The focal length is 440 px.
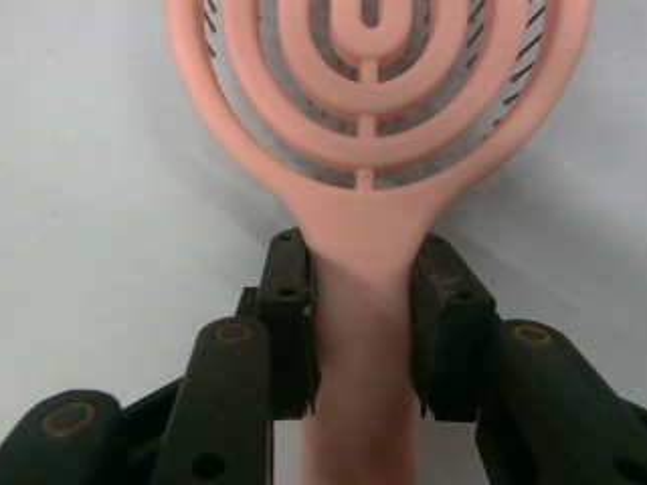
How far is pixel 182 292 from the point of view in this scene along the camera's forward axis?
0.114m

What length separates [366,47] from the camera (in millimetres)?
68

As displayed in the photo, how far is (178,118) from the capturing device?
115mm

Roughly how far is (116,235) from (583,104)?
0.126 meters

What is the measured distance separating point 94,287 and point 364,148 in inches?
3.35

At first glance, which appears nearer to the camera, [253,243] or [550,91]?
[550,91]

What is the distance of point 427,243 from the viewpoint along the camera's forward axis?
0.274 feet

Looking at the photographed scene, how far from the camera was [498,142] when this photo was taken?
7.0 cm

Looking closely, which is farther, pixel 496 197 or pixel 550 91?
pixel 496 197

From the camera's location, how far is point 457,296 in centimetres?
6.9

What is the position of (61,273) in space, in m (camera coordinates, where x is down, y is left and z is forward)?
(0.008, 0.070, 0.115)

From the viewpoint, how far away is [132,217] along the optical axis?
0.376ft

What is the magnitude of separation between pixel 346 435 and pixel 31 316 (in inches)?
3.57

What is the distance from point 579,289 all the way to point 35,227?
143mm

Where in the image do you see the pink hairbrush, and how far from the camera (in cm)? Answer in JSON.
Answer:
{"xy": [366, 122], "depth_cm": 6.9}

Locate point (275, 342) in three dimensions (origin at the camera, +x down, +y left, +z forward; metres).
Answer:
(0.016, 0.007, 0.069)

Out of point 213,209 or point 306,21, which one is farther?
point 213,209

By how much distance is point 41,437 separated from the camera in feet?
0.165
